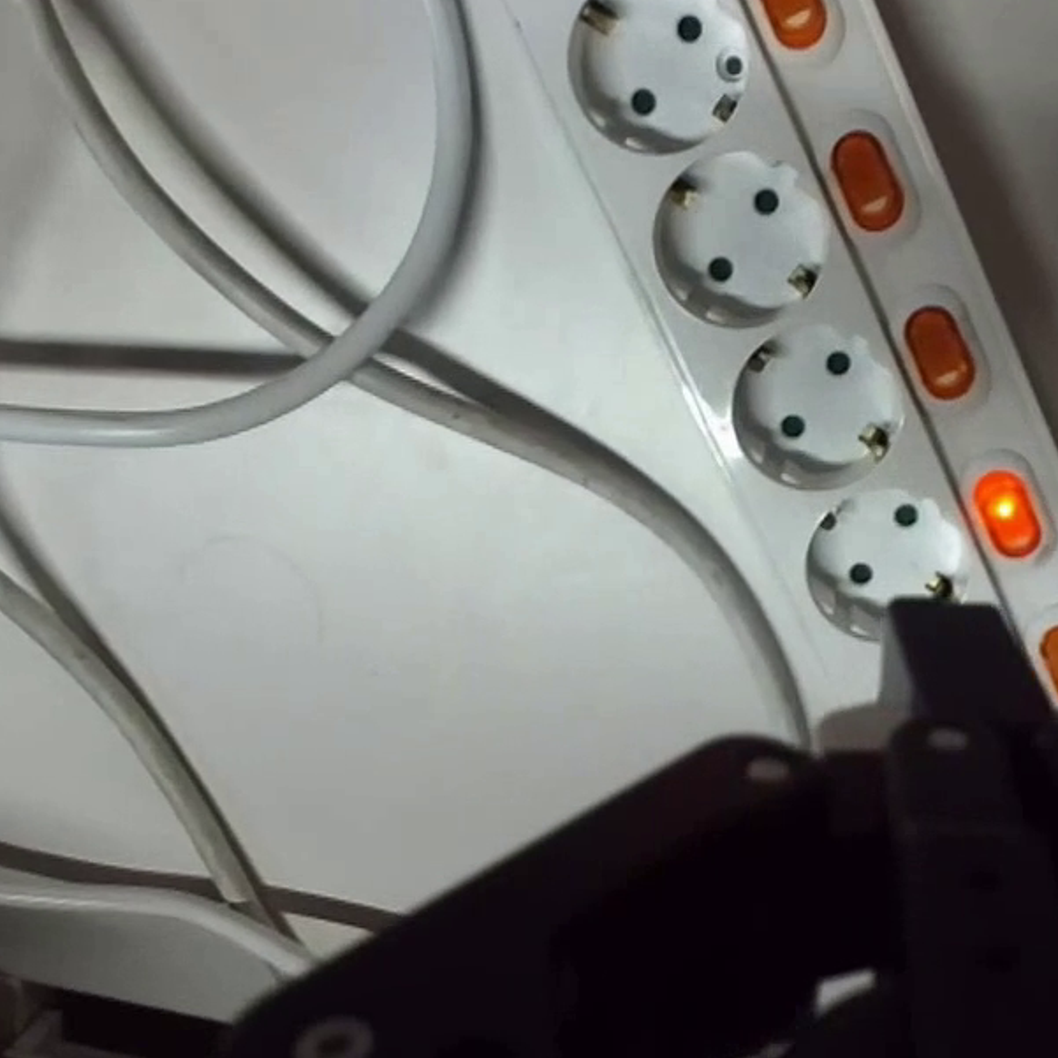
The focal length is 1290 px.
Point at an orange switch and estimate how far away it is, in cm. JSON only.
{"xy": [933, 331], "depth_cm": 29.3}
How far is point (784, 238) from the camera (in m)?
0.305
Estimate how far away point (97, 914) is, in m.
0.404
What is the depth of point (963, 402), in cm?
30.1
